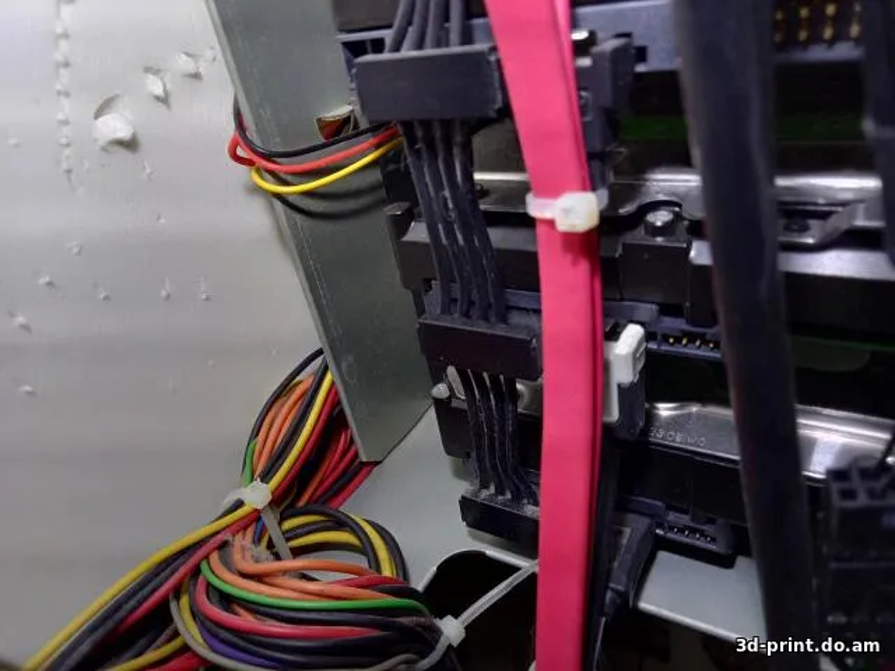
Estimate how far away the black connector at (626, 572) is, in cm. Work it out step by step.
Opposite edges: (630, 513), (612, 617)
True span ~ 2.1 cm
Apparent span = sqrt((630 - 612)**2 + (617 - 513)**2) = 106 px
Focal length ~ 720 px
Depth = focal length * true span / apparent span = 720 * 2.1 / 106 = 14.3 cm
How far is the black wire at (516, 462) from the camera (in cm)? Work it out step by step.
Opposite edges: (508, 379), (525, 502)
True span ~ 2.5 cm
Apparent span = sqrt((525 - 508)**2 + (502 - 379)**2) = 124 px
Depth = focal length * true span / apparent span = 720 * 2.5 / 124 = 14.5 cm
